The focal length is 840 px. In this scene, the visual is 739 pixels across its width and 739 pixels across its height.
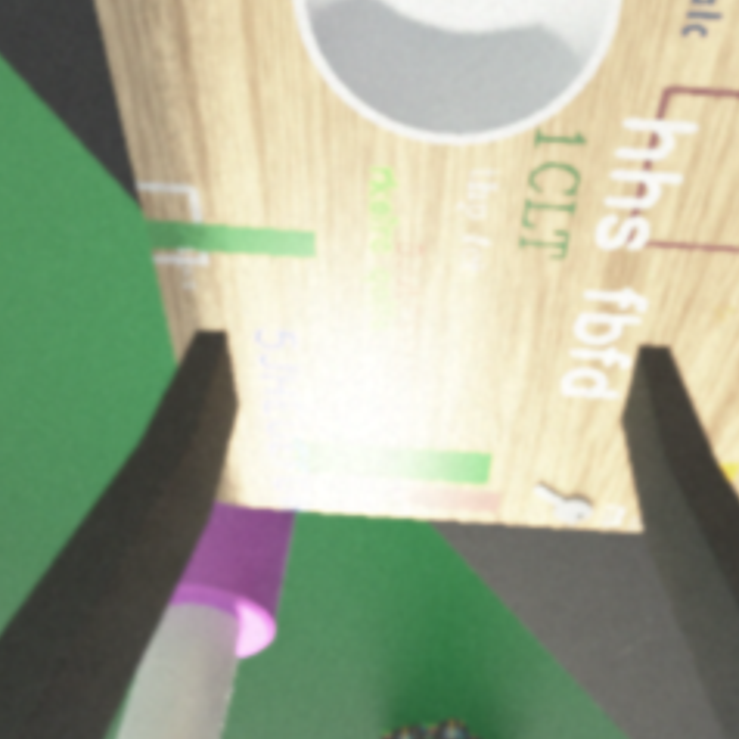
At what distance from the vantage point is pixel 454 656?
2.579m

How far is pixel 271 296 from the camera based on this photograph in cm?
35.8

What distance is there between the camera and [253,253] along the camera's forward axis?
1.119 ft

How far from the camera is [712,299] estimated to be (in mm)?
333

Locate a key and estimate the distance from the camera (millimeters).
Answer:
(566, 504), 444 millimeters

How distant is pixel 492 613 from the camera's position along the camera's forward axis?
7.763ft
